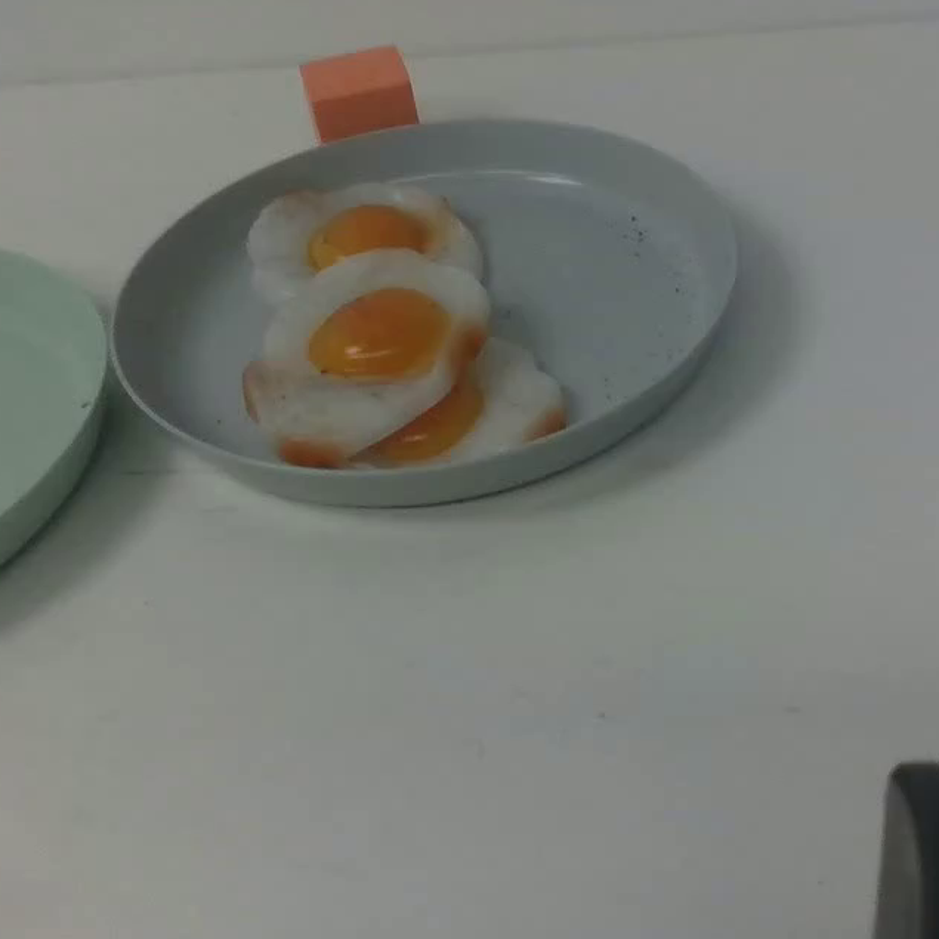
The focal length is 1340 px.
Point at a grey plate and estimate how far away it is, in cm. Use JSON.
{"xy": [598, 221], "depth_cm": 43.7}
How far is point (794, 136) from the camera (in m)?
0.472
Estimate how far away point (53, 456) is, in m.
0.354
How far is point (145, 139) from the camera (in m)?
0.530
